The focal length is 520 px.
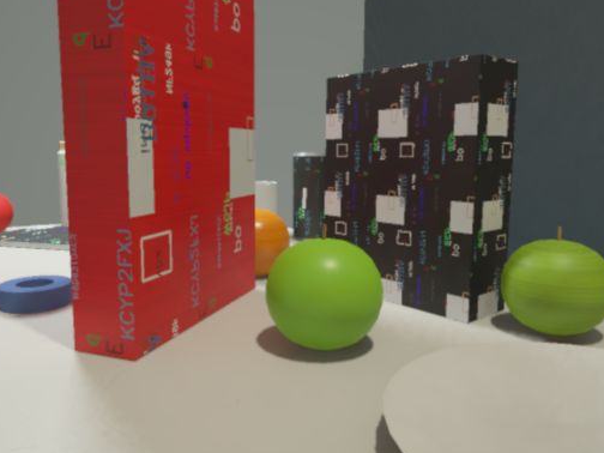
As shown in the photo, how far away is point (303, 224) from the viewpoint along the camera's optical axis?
2.571 ft

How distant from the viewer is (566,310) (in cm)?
37.0

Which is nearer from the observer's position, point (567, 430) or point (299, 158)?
point (567, 430)

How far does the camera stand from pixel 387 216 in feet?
1.539

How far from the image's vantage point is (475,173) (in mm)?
403

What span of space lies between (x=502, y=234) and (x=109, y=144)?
31.9 centimetres

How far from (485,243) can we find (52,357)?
0.334 m

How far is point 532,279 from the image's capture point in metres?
0.379

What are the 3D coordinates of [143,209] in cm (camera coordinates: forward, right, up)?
(33.1, -10.3, 1.1)

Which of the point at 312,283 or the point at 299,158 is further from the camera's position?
the point at 299,158

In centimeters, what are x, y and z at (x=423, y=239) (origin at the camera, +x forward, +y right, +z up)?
(44.3, 10.2, -1.0)

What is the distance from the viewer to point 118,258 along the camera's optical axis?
0.325m

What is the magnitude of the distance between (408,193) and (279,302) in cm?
17.2

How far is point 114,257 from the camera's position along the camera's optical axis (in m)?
0.326

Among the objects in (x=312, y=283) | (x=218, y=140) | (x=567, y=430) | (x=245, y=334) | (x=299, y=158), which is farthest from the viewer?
(x=299, y=158)

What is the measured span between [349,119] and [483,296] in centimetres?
19.8

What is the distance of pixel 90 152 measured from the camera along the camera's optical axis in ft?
1.054

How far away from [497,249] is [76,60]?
35.1 cm

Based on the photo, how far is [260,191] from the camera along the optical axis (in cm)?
76.1

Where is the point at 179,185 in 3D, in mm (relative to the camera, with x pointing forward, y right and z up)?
(371, -89, 30)

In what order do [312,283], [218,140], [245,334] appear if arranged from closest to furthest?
[312,283] → [245,334] → [218,140]

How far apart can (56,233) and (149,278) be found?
0.527 m
